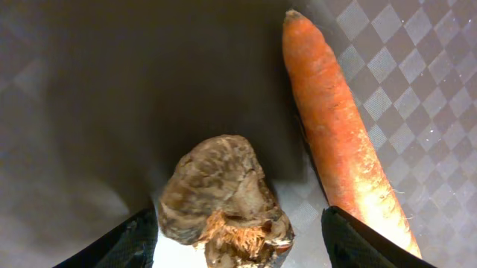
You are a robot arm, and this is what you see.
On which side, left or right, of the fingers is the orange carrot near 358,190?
right
